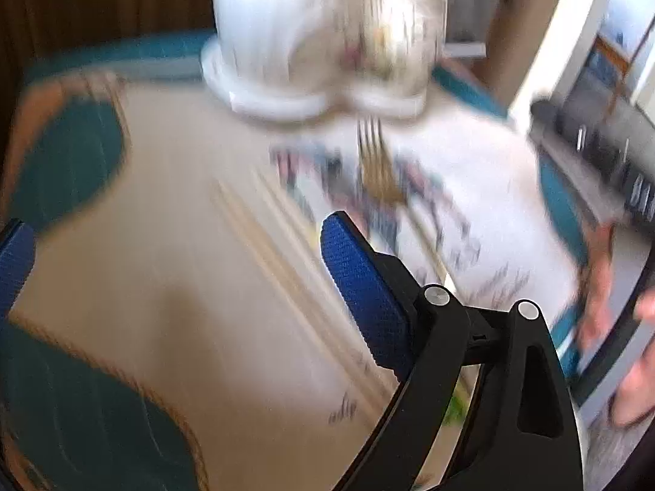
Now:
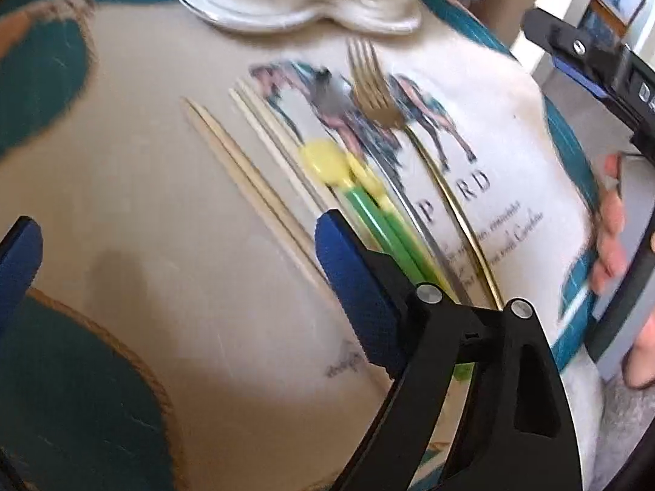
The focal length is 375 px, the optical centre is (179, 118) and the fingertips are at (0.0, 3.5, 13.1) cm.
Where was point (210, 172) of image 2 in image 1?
[233, 249]
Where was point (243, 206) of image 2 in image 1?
[262, 280]
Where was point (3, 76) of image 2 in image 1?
[41, 153]
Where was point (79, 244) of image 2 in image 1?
[119, 316]
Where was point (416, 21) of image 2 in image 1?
[421, 102]
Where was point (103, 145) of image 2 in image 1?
[138, 224]
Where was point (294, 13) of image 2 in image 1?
[310, 98]
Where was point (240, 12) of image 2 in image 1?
[263, 102]
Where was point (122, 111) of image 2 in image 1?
[155, 193]
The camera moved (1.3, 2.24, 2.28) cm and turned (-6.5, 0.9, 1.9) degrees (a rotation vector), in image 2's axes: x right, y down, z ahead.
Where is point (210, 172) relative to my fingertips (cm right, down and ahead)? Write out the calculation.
Match in image 1: (233, 249)
Lens distortion: too large to triangulate
Depth by eye ~ 16.8 cm
Right of the camera = (x - centre x) * depth / focal length = (210 - 179) * 16.8 / 375 = 1.4 cm
Down from the camera = (y - centre y) * depth / focal length = (172 - 118) * 16.8 / 375 = 2.4 cm
From the fingertips = (right, down, depth) - fingertips = (1.4, 2.4, 16.8) - (0.0, 3.5, 13.1) = (1.4, -1.1, 3.7) cm
Between the fingers? no
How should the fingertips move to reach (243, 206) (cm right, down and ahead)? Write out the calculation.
Match in image 1: (262, 280)
Lens distortion: too large to triangulate
Depth by eye ~ 15.7 cm
Right of the camera ~ 2.8 cm
Down from the camera ~ 3.8 cm
From the fingertips = (right, down, depth) - fingertips = (2.8, 3.8, 15.7) - (0.0, 3.5, 13.1) = (2.8, 0.3, 2.6) cm
Between the fingers? no
